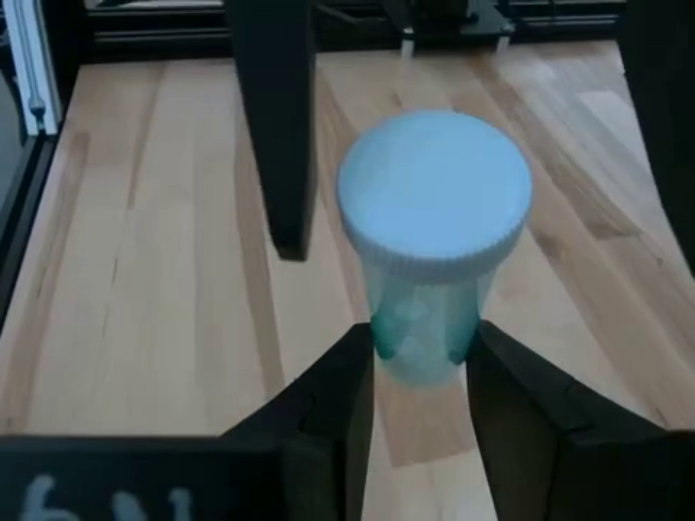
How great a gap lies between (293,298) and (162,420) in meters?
0.092

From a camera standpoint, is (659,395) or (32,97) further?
(32,97)

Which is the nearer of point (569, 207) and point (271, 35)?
point (271, 35)

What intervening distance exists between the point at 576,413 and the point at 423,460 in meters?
0.172

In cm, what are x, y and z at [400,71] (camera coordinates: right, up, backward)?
(5.2, 18.6, -45.9)

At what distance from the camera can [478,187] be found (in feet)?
0.202

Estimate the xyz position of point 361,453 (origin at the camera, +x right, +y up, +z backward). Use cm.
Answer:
(0.2, -3.3, -7.9)

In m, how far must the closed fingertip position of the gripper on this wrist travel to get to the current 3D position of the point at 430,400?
0.142

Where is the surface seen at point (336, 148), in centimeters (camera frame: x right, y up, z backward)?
(-0.8, 8.9, -37.3)

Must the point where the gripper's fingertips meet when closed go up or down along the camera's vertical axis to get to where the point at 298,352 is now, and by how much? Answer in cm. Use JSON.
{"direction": "down", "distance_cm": 3.0}

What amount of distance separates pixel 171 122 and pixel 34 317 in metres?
0.191

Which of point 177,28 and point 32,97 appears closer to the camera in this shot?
point 32,97

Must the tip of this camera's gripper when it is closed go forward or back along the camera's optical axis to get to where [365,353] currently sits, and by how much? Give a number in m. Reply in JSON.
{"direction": "back", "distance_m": 0.023}

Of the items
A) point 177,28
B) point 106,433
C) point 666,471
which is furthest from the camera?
point 177,28

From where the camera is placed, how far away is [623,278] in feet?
0.970

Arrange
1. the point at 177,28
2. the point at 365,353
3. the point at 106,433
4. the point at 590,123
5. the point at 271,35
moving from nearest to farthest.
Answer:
the point at 271,35 → the point at 365,353 → the point at 106,433 → the point at 590,123 → the point at 177,28

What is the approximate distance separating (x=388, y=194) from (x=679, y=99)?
59mm

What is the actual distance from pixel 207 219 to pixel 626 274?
0.279 meters

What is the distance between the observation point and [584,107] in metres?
0.434

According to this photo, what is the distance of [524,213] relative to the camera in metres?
0.060

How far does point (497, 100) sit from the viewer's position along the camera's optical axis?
43.4 cm

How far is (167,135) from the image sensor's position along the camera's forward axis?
37.5 centimetres

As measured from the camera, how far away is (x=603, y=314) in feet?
0.909

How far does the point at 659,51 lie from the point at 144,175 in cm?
32.8

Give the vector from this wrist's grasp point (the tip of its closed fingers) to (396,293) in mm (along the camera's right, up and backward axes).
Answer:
(-9, 14, 40)

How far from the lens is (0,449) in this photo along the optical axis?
0.118ft

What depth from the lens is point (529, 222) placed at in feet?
1.074
